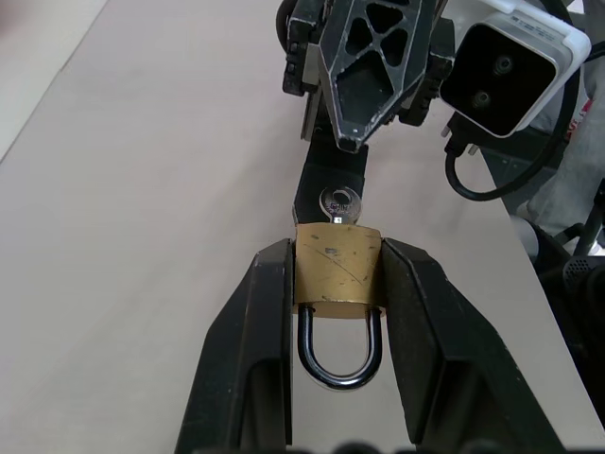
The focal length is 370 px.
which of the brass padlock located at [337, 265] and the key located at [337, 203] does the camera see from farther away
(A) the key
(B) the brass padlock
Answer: A
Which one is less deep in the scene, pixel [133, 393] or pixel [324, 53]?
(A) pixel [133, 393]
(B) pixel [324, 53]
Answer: B
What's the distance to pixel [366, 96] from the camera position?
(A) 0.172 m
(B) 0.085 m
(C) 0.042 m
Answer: B
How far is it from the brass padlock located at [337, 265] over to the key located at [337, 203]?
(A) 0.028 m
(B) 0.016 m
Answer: A
